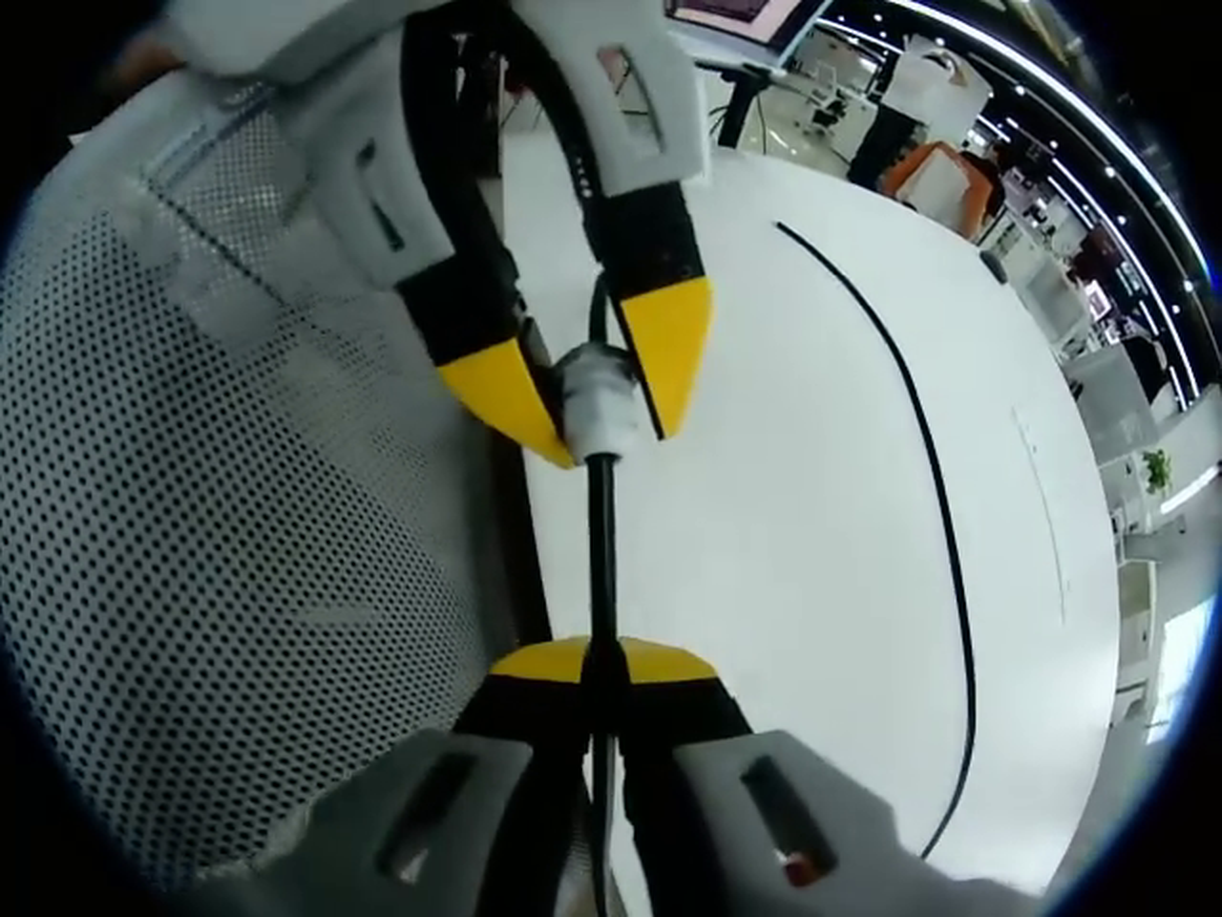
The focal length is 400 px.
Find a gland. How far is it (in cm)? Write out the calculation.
Position in the image: (589, 400)
Edge pixels: (562, 407), (640, 395)
Span in pixels = sqrt((640 - 562)**2 + (407 - 395)**2) = 79 px
Real span ~ 2.0 cm
Distance from the camera = focal length * real span / span in pixels = 400 * 2.0 / 79 = 10.1 cm
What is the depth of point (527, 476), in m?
0.196
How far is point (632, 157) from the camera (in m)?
0.061
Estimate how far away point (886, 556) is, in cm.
21.1
